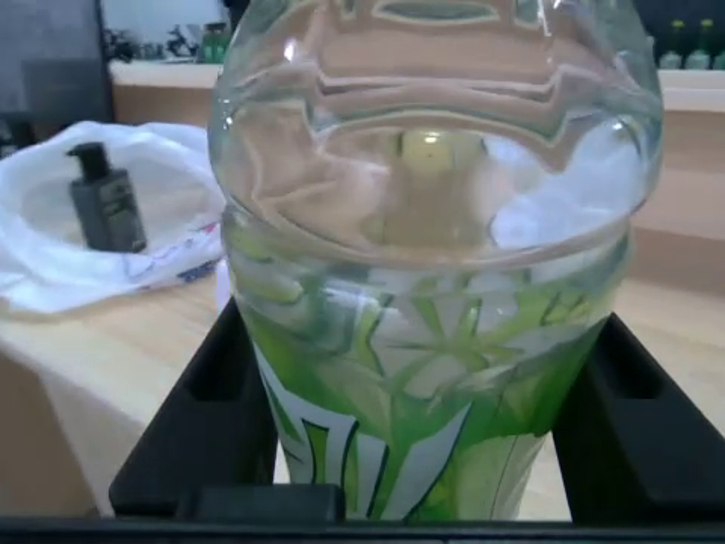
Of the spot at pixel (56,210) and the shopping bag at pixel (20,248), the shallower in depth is the shopping bag at pixel (20,248).
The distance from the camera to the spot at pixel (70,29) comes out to 84 cm.
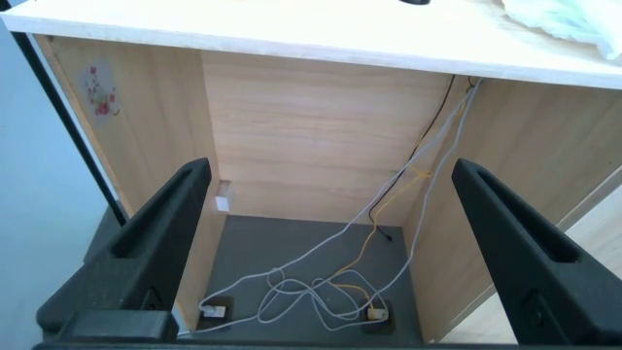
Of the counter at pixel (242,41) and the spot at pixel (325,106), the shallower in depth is the counter at pixel (242,41).
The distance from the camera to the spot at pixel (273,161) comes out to 114 cm.
